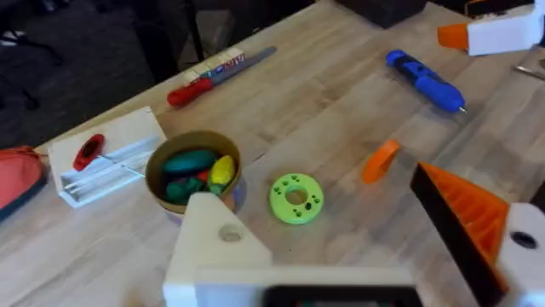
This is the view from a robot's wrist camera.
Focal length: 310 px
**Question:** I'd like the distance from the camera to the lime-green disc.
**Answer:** 495 millimeters

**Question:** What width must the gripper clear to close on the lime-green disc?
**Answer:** 88 millimeters

